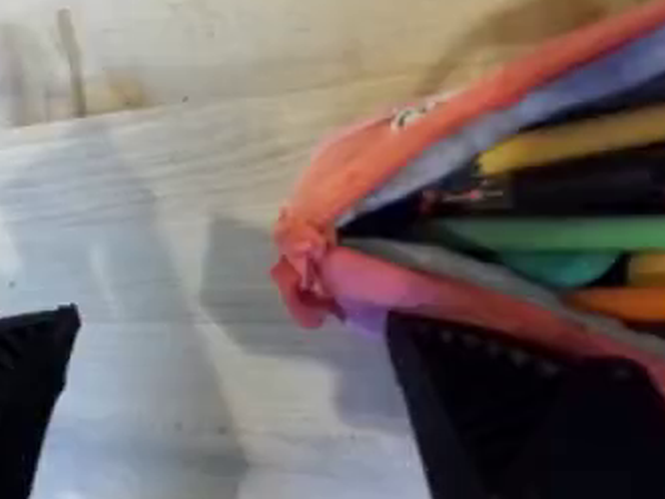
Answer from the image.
Let me know the depth of the point at x=143, y=265. Don't use digits. twelve inches
closer to camera: the point at x=163, y=215 or the point at x=409, y=55? the point at x=409, y=55
Can you estimate how far the point at x=239, y=65 is from the point at x=295, y=383? Don't use digits. five inches
